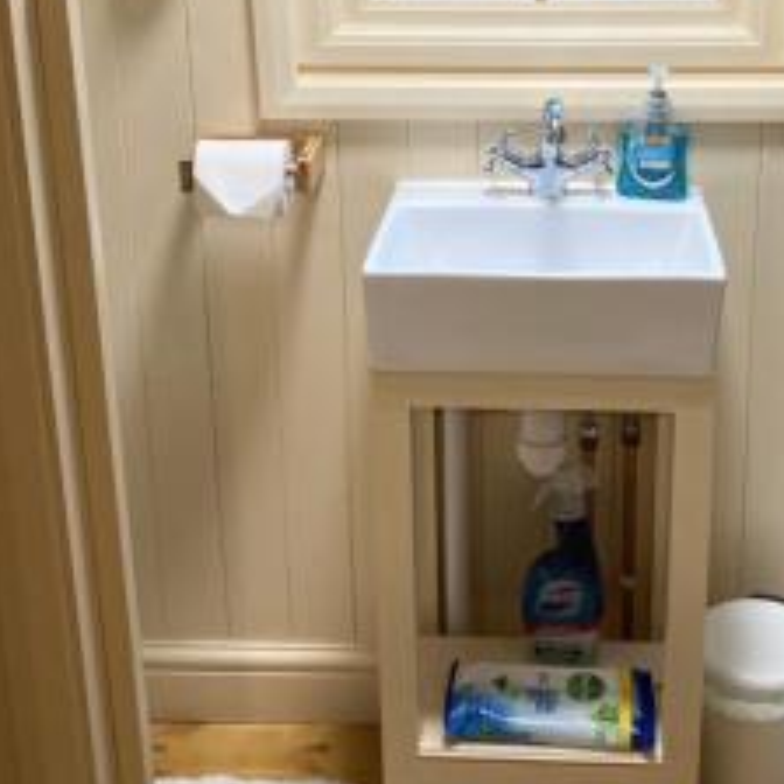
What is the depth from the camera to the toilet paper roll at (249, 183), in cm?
188.6
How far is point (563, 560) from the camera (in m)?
2.027
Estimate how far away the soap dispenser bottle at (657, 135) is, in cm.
194.4
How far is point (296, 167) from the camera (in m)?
1.975
